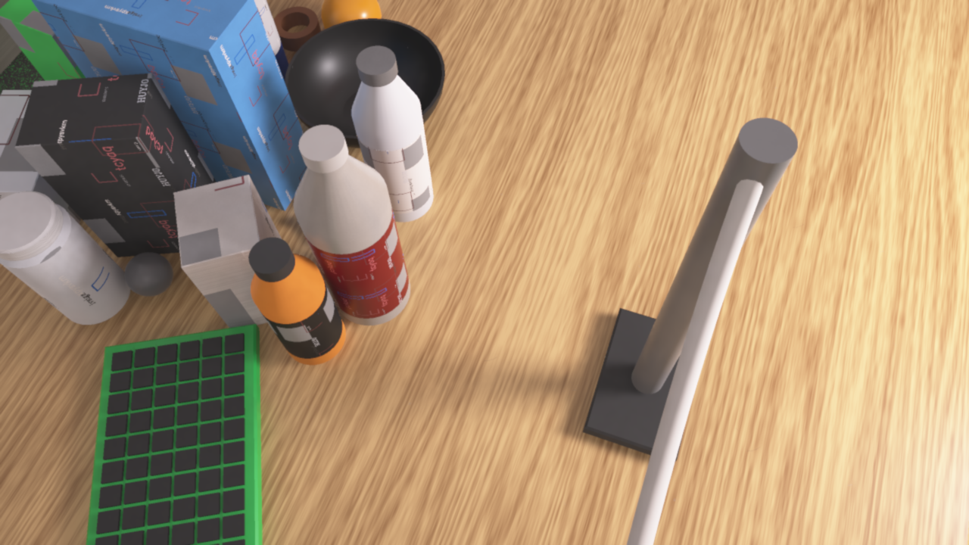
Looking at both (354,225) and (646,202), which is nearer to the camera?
(354,225)

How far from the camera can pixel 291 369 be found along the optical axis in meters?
0.627

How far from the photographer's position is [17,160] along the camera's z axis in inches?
25.54

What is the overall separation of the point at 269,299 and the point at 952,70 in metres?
0.740

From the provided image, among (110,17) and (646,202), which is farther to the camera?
(646,202)

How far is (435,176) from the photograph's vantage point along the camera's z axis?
28.43 inches

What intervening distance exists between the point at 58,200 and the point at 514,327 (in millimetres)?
436

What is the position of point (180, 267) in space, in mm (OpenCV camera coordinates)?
(-284, -5, 678)

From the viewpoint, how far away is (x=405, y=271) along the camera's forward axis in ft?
2.055

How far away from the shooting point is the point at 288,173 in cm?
68.9

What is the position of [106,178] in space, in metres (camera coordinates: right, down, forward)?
(-0.302, -0.075, 0.579)

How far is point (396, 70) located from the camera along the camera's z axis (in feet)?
1.822

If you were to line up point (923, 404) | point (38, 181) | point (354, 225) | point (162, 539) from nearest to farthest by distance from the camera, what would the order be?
point (354, 225) < point (162, 539) < point (923, 404) < point (38, 181)

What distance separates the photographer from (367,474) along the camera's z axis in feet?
1.913

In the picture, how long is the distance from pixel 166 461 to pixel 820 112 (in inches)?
27.53

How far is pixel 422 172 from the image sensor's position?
2.132ft

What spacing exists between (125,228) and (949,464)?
2.354 ft
